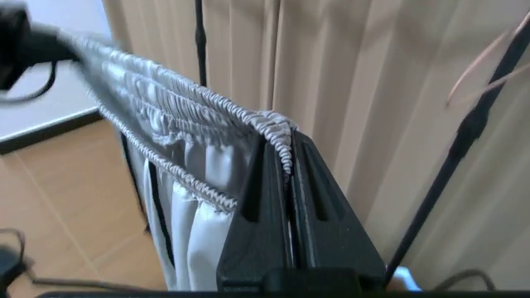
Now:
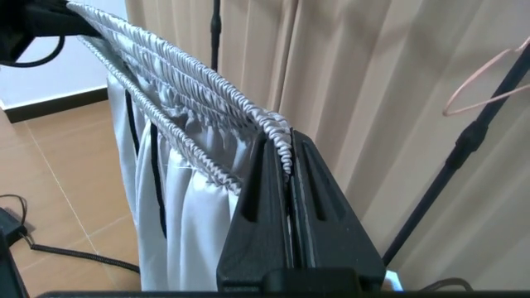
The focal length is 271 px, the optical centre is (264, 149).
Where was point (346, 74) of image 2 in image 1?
[336, 72]
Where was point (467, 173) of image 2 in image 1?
[469, 159]
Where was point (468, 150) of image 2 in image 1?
[471, 137]
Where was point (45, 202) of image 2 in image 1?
[44, 233]
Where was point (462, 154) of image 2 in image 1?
[465, 142]
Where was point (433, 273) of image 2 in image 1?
[446, 263]
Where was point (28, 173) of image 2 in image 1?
[23, 205]
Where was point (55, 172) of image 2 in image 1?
[52, 201]
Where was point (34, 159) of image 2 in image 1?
[28, 190]
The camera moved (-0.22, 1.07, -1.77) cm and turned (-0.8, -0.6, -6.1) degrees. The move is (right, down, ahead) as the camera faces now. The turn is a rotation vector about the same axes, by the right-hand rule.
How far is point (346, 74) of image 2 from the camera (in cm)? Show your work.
In image 1: (336, 72)
Lens distortion: small
Corrected for the turn = (336, 72) rotated by (0.8, 0.6, 6.1) degrees = (347, 76)
Shift in y = 76 - 74 = 2 px, too small to triangulate
Estimated depth ≈ 79.8 cm
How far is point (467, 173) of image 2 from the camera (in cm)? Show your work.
In image 1: (469, 159)
Lens distortion: small
Corrected for the turn = (469, 159) rotated by (0.8, 0.6, 6.1) degrees = (471, 177)
Shift in x = 471 - 467 = 4 px, too small to triangulate
Estimated depth ≈ 73.0 cm
